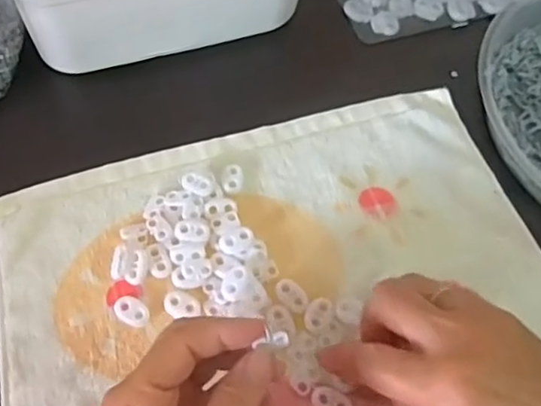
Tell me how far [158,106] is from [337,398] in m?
0.278

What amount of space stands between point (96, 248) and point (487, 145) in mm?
277

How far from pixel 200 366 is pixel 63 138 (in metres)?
0.260

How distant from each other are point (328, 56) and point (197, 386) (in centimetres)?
30.1

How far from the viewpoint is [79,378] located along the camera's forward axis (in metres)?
0.352

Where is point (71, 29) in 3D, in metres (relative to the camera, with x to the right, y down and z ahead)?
(-0.139, -0.122, 0.401)

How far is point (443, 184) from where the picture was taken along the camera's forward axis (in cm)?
42.7

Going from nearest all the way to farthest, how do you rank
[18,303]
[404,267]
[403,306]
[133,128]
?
[403,306] → [18,303] → [404,267] → [133,128]

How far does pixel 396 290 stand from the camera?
33.8cm

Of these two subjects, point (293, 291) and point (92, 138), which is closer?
point (293, 291)

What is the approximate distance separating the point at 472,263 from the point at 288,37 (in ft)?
0.749

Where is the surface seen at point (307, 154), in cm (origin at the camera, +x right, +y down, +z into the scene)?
(2.5, -3.4, 43.1)

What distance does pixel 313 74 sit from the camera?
20.47 inches

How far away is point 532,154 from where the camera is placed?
0.444 metres

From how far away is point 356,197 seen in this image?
0.420m

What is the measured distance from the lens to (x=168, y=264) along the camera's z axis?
0.381 m

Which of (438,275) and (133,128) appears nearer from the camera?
(438,275)

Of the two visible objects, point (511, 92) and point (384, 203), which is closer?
point (384, 203)

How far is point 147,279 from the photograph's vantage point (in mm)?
378

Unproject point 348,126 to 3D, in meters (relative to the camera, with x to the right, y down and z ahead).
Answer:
(0.055, -0.056, 0.445)

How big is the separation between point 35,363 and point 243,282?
0.132 meters

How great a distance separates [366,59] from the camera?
0.507m

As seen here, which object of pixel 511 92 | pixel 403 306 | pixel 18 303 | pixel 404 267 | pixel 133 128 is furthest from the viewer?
pixel 133 128
